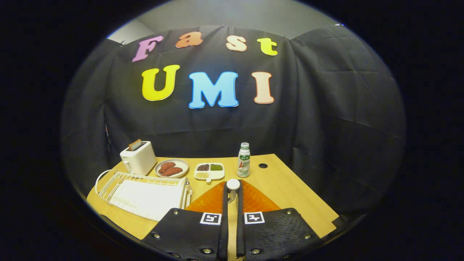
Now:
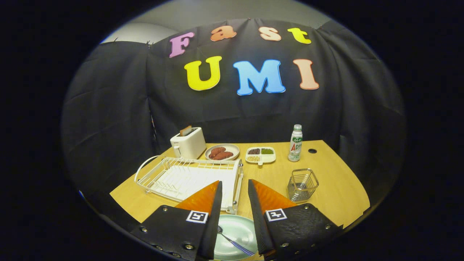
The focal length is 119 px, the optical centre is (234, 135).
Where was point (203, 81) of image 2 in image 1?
[157, 91]
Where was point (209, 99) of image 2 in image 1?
[161, 111]
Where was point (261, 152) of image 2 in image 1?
[210, 168]
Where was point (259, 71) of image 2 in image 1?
[213, 83]
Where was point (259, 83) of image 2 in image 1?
[212, 97]
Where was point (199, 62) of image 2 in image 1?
[157, 70]
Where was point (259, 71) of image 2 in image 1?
[214, 84]
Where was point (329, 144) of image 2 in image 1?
[281, 157]
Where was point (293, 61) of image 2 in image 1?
[252, 73]
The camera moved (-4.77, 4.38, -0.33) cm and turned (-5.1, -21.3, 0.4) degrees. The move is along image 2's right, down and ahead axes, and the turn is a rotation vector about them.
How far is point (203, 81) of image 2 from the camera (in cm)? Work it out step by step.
Same point in image 1: (157, 91)
Lens distortion: too large to triangulate
Depth by eye ~ 81.7 cm
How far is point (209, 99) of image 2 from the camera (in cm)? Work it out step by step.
Same point in image 1: (161, 111)
Lens distortion: too large to triangulate
Depth by eye ~ 86.1 cm
